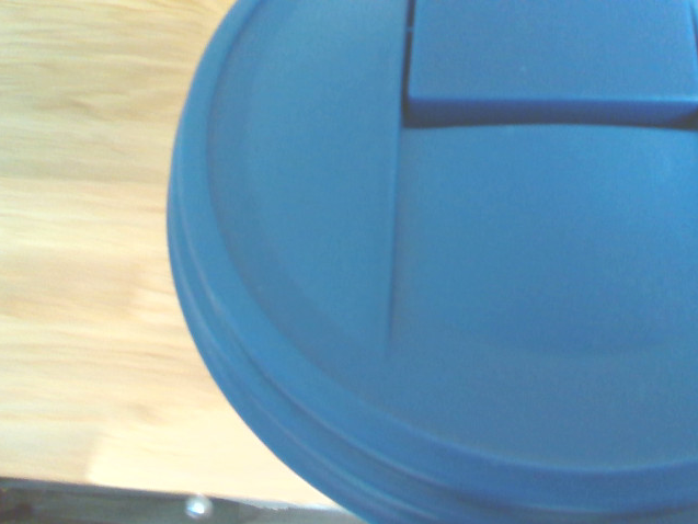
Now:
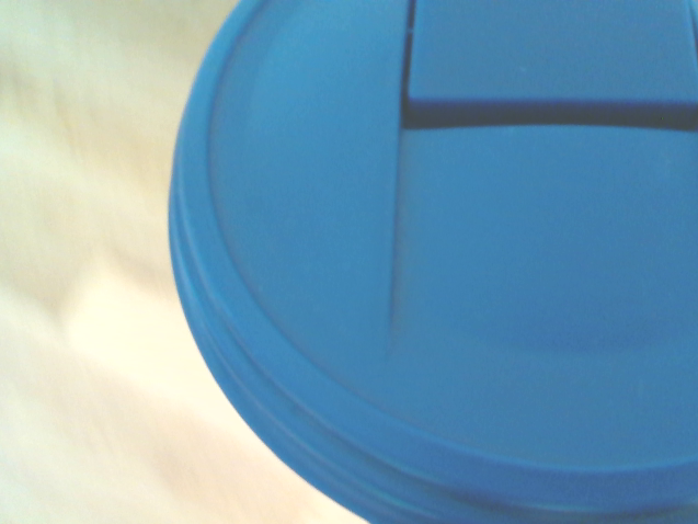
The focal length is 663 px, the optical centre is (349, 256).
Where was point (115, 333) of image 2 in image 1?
out of view
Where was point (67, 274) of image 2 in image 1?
out of view
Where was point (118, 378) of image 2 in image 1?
out of view
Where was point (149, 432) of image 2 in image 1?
[17, 310]
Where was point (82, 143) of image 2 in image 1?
out of view
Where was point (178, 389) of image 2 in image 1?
[31, 268]
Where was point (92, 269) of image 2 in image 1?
out of view
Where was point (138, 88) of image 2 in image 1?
out of view
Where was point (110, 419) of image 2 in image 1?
out of view
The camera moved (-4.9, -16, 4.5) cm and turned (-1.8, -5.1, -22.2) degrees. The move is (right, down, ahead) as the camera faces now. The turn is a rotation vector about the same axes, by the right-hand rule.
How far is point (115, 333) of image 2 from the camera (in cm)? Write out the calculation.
Match in image 1: out of view, so can't triangulate
Estimated depth ≈ 42.5 cm
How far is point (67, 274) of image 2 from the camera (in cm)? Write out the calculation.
Match in image 1: out of view, so can't triangulate
Estimated depth ≈ 44.1 cm
